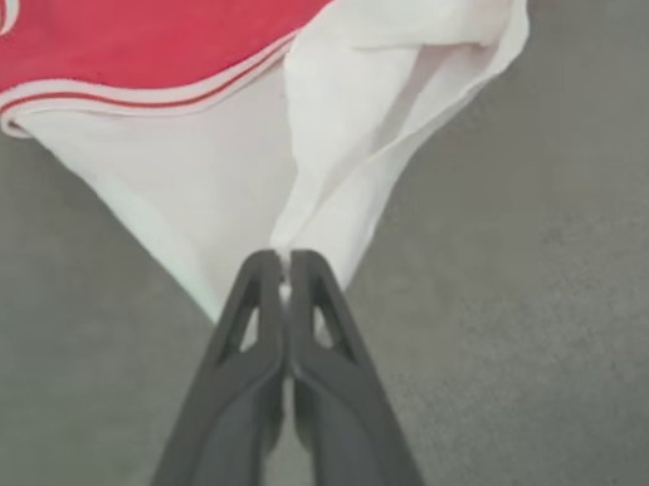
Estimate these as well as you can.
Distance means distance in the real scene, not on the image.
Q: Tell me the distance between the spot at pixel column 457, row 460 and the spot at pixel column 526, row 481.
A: 29 millimeters
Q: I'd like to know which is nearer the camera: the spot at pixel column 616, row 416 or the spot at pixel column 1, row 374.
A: the spot at pixel column 1, row 374
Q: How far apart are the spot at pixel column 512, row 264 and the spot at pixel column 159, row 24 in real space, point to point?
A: 195 millimeters
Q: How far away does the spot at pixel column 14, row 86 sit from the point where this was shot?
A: 247 millimeters
